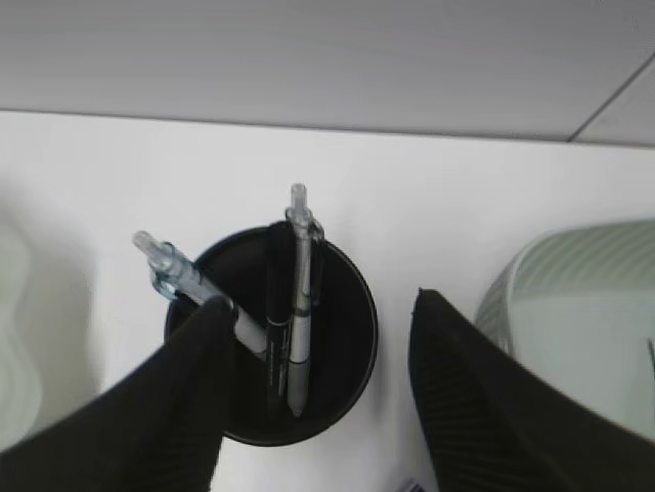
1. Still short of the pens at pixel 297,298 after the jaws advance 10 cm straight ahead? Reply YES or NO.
NO
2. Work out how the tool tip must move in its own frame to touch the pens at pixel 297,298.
left 1.0 cm, down 3.8 cm, forward 7.5 cm
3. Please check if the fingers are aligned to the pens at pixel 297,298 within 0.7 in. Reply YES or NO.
NO
